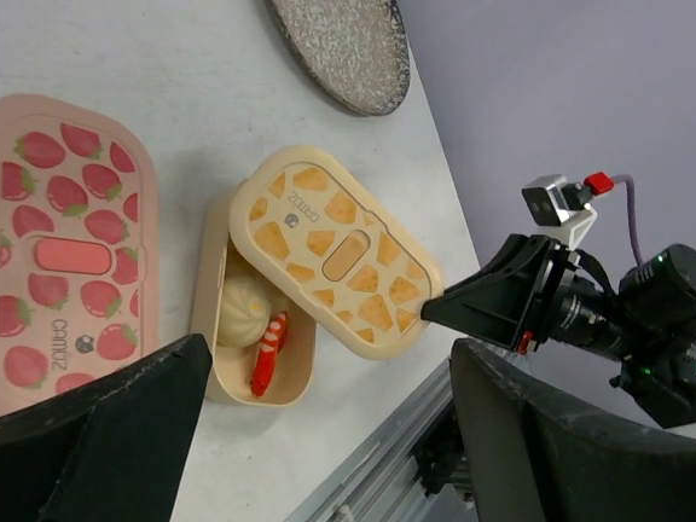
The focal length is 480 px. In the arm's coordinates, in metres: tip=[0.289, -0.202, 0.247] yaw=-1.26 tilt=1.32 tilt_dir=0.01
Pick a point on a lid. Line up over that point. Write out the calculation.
Lid: pixel (306, 222)
Going straight down, the gripper lands at: (54, 392)
Offset right in the image ≈ 0.120 m
Offset up in the image ≈ 0.129 m
Image right, in the arm's axes = (cos(yaw), sin(yaw)) = (cos(-1.26), sin(-1.26)) = (0.306, -0.952)
Image up, in the arm's axes = (-sin(yaw), cos(yaw)) = (0.952, 0.306)
Move = offset right · image right + offset up · image up = 0.120 · (0.306, -0.952) + 0.129 · (0.952, 0.306) = (0.160, -0.075) m
Goal = tip + move = (0.289, -0.202) + (0.160, -0.075) = (0.449, -0.277) m
Distance to move = √(0.160² + (-0.075)²) = 0.177 m
Lined up to begin with (within 0.02 m)? 0.177 ≥ 0.02, so no
